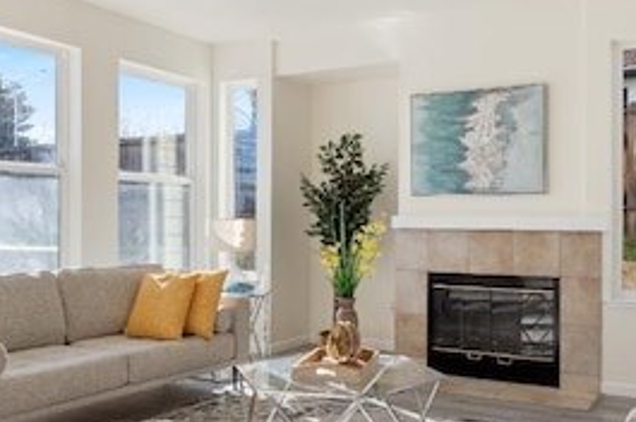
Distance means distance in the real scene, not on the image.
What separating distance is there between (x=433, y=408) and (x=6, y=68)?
11.7 feet

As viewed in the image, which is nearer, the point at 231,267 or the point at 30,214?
the point at 30,214

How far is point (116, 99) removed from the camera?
5.54 metres

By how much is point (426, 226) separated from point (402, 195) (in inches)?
13.6

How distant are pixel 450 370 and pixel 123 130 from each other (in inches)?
124

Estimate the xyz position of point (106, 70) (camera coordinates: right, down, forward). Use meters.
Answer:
(-1.56, -1.04, 5.47)

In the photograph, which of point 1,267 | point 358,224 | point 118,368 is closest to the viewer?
point 118,368

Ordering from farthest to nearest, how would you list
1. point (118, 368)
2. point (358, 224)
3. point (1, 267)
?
point (358, 224) > point (1, 267) > point (118, 368)

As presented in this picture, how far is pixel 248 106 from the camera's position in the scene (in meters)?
6.56

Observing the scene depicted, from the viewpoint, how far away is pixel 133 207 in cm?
589

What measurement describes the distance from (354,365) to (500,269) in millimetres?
2180

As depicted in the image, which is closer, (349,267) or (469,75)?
(349,267)

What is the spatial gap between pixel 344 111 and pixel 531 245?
237 cm

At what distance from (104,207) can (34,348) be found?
1.52 meters

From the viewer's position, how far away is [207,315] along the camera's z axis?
181 inches

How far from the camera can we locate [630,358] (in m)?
4.67

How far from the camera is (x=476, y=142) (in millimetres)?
5240

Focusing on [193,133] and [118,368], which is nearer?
[118,368]

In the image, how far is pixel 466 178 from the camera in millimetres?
5298

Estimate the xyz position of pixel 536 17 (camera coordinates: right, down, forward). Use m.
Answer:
(1.56, -1.37, 5.05)

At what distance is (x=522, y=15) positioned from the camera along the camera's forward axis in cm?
510

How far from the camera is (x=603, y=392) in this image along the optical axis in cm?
474

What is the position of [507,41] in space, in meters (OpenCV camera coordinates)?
(1.38, -1.22, 5.16)
